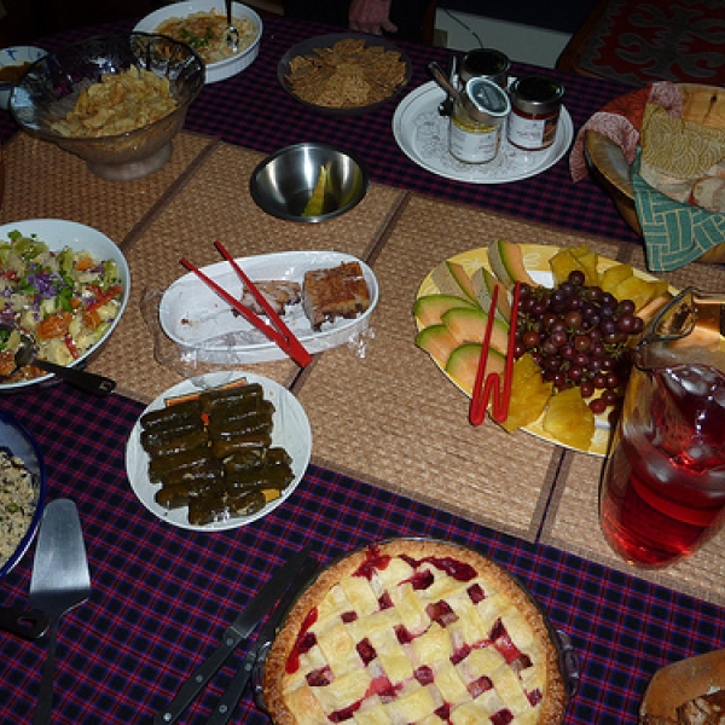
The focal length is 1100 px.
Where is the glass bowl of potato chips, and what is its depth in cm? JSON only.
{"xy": [111, 100], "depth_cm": 131.9}
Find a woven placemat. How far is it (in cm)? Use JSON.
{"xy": [417, 398], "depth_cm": 110.0}
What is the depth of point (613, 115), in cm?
124.9
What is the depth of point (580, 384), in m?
1.070
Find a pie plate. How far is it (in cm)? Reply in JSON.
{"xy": [433, 555], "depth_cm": 94.6}
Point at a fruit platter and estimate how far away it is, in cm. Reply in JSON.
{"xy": [549, 334], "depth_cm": 106.9}
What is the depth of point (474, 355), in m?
1.076
